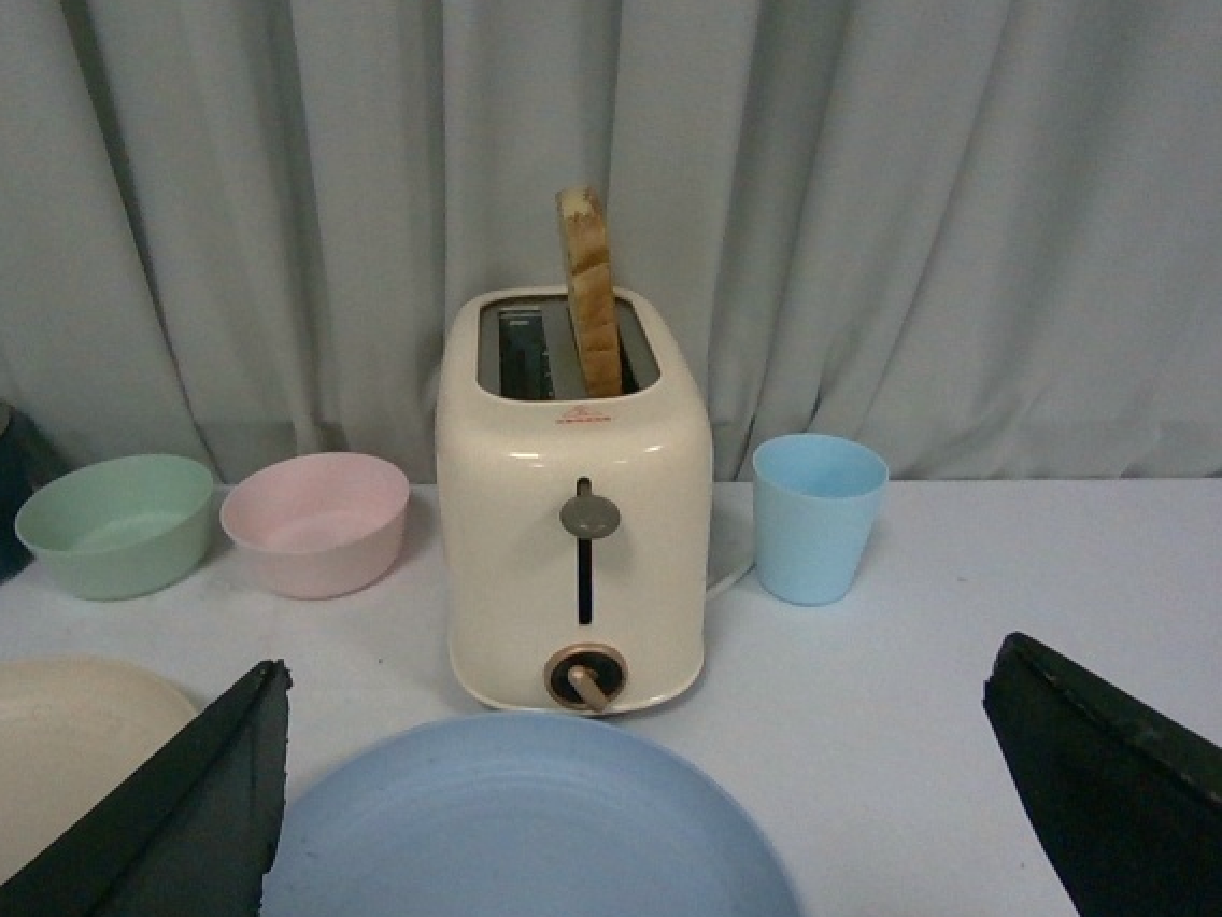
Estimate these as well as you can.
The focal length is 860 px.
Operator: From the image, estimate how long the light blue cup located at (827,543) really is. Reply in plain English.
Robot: I'd guess 100 mm.
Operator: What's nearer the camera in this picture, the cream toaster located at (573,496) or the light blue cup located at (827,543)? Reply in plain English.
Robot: It's the cream toaster.
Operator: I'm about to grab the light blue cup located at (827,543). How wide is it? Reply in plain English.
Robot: I'd estimate 66 mm.
